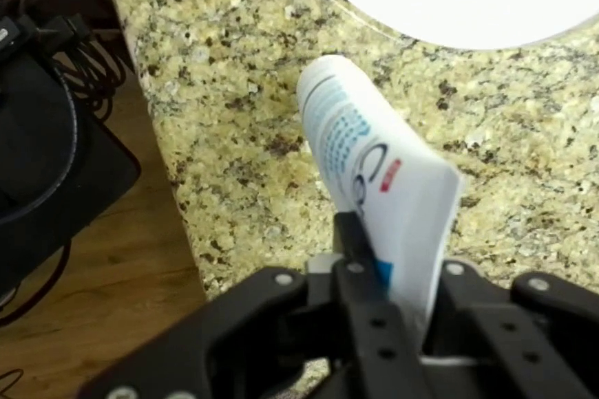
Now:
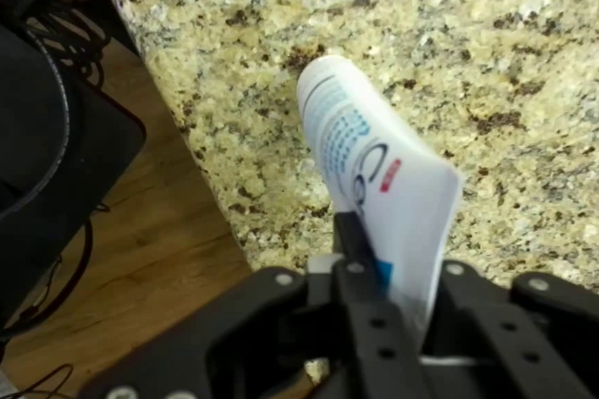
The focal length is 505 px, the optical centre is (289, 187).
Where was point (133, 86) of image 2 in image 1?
[137, 111]
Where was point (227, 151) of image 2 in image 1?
[206, 207]
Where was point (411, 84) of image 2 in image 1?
hidden
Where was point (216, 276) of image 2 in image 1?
[180, 305]
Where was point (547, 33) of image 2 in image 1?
[485, 160]
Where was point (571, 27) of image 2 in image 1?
[505, 159]
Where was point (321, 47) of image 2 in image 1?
[300, 138]
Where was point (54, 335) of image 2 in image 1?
[9, 336]
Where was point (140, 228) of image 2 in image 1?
[116, 246]
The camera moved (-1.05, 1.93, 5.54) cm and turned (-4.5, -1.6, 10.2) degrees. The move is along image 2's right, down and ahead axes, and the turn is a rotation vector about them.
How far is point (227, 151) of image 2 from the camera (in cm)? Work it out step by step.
In image 1: (206, 207)
Lens distortion: small
Corrected for the turn = (206, 207) rotated by (4.5, 1.6, -10.2) degrees = (222, 181)
Shift in y = 181 − 151 = 30 px
Pixels from centre = 181 − 187 = -6 px
Depth = (focal length × move down − pixels from centre × move ahead) / shift = (505 × 1.93 − (-6) × 5.54) / 30 = (974.65 − (-33.24)) / 30 = 1007.89 / 30 = 33.6 cm
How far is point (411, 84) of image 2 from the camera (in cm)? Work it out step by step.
In image 1: hidden, so can't triangulate
Depth ≈ 31.3 cm
